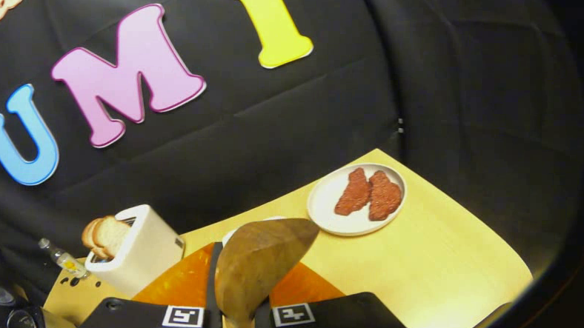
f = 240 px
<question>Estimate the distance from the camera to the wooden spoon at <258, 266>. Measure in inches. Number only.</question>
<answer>3</answer>
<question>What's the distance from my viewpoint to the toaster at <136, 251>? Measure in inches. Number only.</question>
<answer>13</answer>
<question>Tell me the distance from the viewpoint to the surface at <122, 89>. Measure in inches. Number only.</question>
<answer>17</answer>
